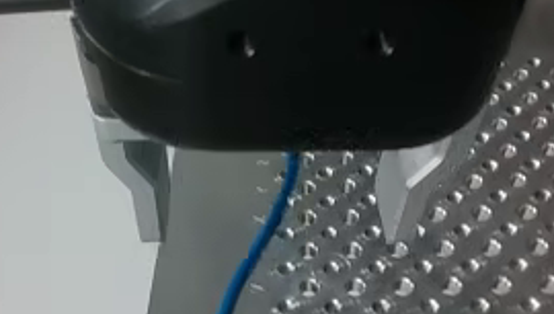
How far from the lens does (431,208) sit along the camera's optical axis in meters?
0.302

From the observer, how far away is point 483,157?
1.061 ft

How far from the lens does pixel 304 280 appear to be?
10.94 inches

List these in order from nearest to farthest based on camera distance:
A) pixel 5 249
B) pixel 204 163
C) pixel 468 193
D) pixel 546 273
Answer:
pixel 546 273, pixel 468 193, pixel 204 163, pixel 5 249

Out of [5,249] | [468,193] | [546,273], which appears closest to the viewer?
[546,273]

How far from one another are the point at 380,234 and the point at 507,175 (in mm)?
73

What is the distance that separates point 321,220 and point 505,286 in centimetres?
8.5

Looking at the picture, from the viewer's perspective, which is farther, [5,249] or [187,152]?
[5,249]

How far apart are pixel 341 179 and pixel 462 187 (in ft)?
0.190

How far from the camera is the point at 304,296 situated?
27.2 cm

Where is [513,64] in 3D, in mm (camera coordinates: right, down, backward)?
(135, -52, -374)

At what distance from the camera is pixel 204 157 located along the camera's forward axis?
0.337m

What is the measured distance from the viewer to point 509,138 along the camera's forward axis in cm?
33.2

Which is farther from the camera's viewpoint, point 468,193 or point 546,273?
point 468,193

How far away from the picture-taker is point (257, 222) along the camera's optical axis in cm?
30.2

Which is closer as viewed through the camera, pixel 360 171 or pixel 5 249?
pixel 360 171

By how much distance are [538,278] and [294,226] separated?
0.108 m

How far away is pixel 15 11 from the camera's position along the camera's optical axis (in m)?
0.539

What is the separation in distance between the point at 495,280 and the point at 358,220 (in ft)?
0.214

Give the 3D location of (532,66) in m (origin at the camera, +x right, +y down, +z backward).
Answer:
(0.144, -0.051, -0.371)

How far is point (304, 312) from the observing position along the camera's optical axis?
0.873 ft

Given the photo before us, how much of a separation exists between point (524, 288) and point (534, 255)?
1.9cm

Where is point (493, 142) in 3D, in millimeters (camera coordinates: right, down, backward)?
(110, -7, -330)
